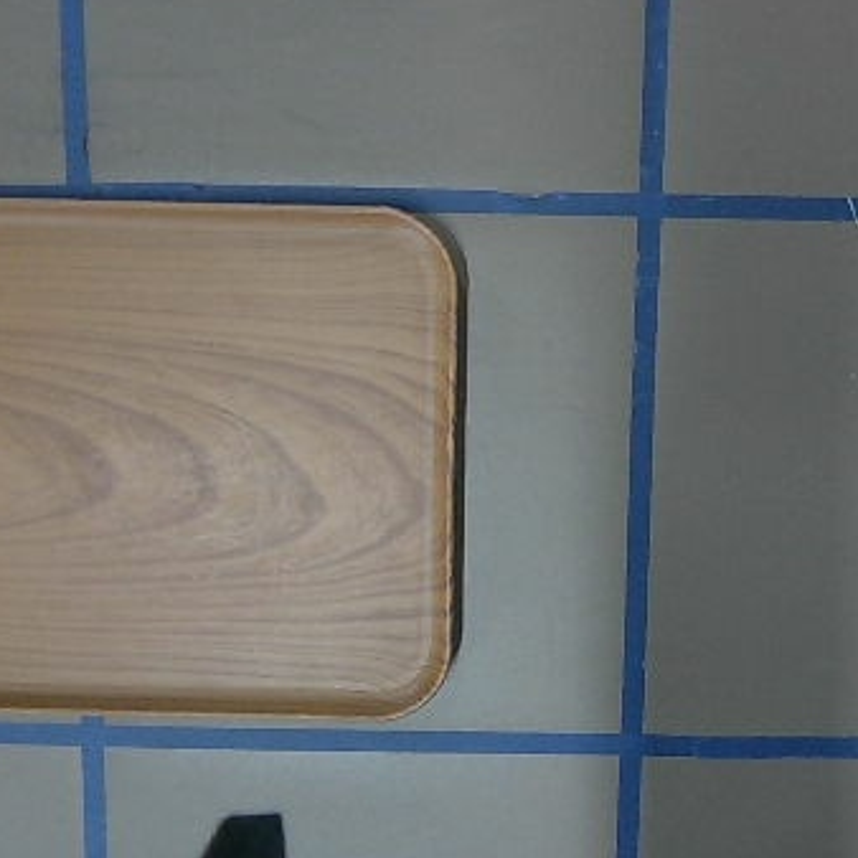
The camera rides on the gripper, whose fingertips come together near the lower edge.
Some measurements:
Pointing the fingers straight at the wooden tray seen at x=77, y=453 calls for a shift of 219 millimeters to the left and 2 millimeters up.
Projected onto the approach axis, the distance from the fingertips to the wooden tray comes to 355 millimeters.
